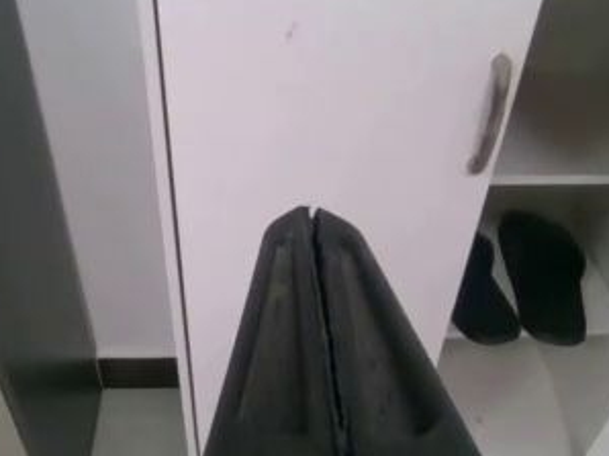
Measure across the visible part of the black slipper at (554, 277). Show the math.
Actual size ≈ 7.9 cm
Endpoints: (511, 279), (580, 277)
Size in pixels = √((580 − 511)² + (279 − 277)²) = 69 px
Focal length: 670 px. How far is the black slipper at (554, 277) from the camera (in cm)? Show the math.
Distance from the camera = focal length × actual size / size in pixels = 670 × 7.9 / 69 = 76.7 cm
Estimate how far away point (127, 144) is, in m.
0.820
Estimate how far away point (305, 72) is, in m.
0.457
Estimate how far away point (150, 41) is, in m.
0.436
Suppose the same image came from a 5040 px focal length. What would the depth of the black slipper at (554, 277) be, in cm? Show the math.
Distance from the camera = focal length × actual size / size in pixels = 5040 × 7.9 / 69 = 577.0 cm
